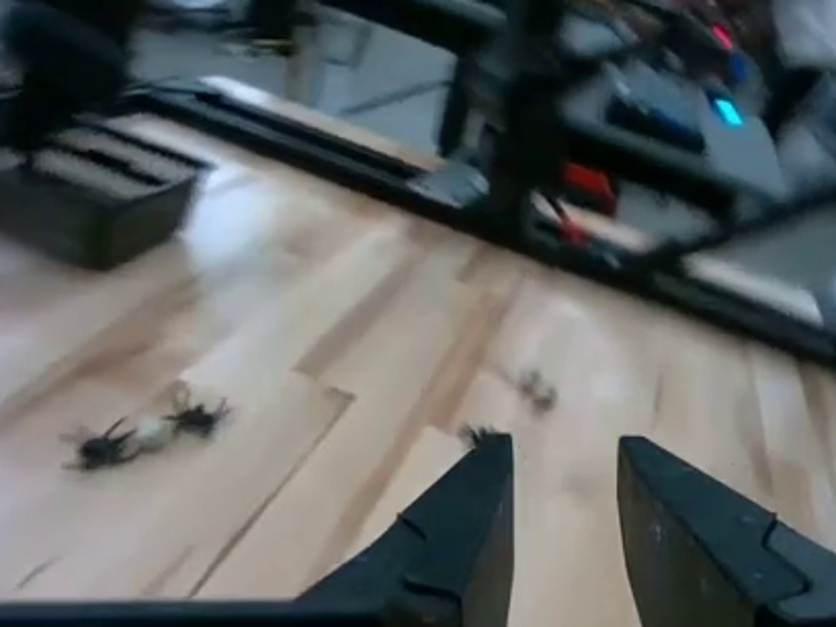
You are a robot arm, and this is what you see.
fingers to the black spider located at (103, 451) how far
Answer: approximately 275 millimeters
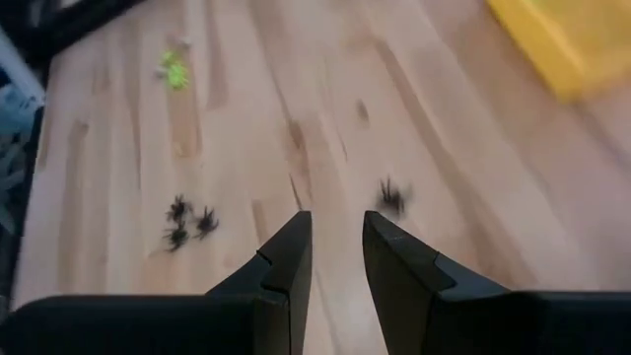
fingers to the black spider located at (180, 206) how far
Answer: approximately 265 millimeters
